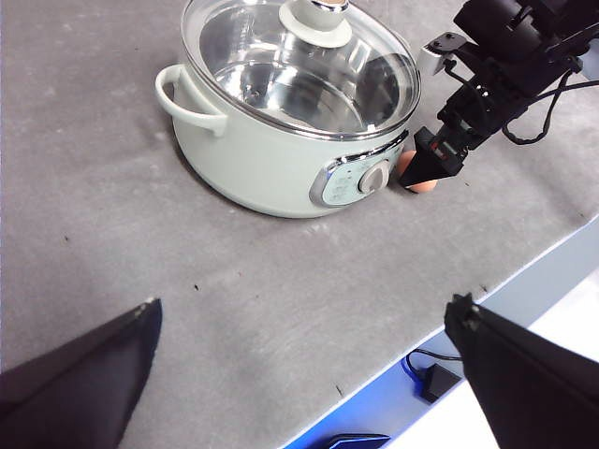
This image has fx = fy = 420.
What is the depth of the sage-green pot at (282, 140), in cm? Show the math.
True size ~ 23.2 cm
Edge pixels: (164, 109), (416, 109)
Size in pixels = 416 - 164 = 252 px
Depth = focal length * true size / size in pixels = 420 * 23.2 / 252 = 38.7 cm
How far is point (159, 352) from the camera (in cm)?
35.5
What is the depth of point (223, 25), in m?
0.43
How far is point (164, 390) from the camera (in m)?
0.34
